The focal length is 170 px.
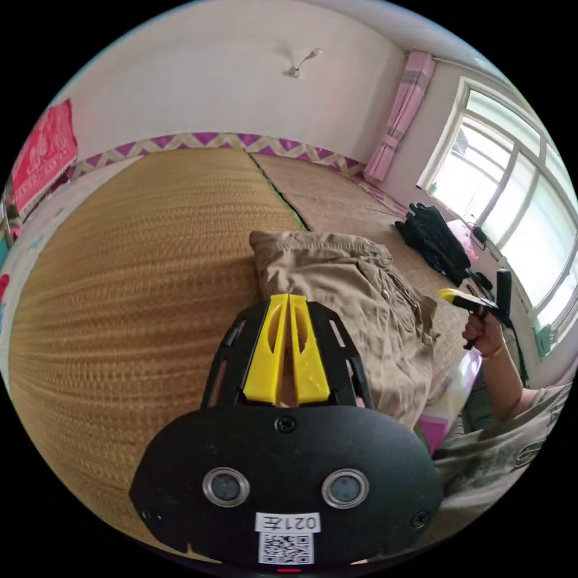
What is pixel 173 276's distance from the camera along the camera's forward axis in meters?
0.359

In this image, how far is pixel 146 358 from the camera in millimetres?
232

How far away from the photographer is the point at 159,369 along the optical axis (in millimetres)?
232

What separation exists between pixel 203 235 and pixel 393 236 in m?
1.078

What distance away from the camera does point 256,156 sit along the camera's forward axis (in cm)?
158.0

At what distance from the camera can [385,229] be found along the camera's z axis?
38.83 inches

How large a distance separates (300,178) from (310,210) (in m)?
0.674

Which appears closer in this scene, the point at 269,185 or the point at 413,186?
the point at 269,185

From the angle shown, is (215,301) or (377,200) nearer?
(215,301)

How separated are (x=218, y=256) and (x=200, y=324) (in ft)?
0.671

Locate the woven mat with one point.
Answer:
(138, 270)

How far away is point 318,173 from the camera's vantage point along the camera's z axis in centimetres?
163.5

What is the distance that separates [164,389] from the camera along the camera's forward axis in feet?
0.707

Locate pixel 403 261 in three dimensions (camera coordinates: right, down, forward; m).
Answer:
(0.583, -0.172, 0.758)

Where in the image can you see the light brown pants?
(356, 289)

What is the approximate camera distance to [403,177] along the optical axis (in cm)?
192.6

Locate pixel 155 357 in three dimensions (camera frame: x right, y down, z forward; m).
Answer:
(-0.252, 0.116, 0.241)

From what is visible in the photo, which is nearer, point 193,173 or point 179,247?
point 179,247

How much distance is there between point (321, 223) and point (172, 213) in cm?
64.0
